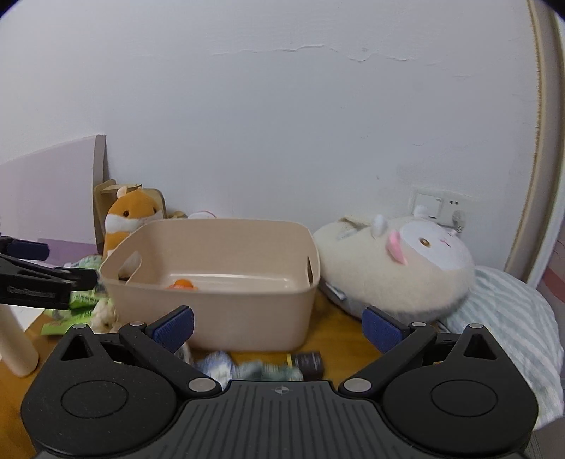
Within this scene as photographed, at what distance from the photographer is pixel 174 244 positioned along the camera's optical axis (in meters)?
0.464

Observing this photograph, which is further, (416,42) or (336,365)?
(416,42)

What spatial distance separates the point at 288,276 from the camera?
1.576 feet

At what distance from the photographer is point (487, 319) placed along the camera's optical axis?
0.366m

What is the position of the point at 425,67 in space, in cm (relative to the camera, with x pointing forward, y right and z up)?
(41.2, 31.2, 39.2)

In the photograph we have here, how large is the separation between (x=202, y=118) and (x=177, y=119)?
63 mm

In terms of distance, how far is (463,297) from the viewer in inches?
13.58

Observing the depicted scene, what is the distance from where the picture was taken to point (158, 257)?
0.463 metres

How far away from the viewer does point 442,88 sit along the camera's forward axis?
426 millimetres

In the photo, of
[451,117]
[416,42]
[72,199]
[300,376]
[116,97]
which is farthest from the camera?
[72,199]

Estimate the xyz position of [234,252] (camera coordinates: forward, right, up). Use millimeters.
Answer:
(473, -86, -10)

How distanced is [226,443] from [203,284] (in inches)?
18.06

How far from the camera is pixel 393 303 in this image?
1.057 ft

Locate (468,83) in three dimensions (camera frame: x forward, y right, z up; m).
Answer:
(0.405, 0.429, 0.379)

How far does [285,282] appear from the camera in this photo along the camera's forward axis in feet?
1.570

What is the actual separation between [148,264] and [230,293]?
25.3 cm

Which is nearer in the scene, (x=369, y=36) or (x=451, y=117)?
(x=369, y=36)

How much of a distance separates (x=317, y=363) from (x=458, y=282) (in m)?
0.240

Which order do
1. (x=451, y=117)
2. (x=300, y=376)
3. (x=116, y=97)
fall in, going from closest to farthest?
(x=300, y=376)
(x=451, y=117)
(x=116, y=97)

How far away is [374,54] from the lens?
0.419m

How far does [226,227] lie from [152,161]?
312 millimetres

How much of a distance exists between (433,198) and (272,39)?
1.674 feet

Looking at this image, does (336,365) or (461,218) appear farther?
(461,218)
